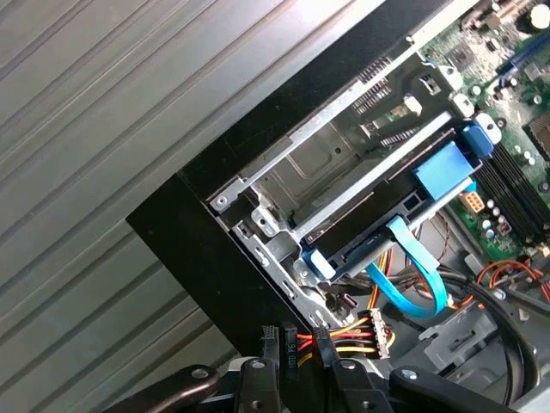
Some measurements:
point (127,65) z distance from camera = 0.328 metres
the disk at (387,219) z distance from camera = 0.186 metres
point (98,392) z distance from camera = 0.357 metres
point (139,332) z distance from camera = 0.352 metres
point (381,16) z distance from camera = 0.156 metres
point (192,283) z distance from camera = 0.167 metres
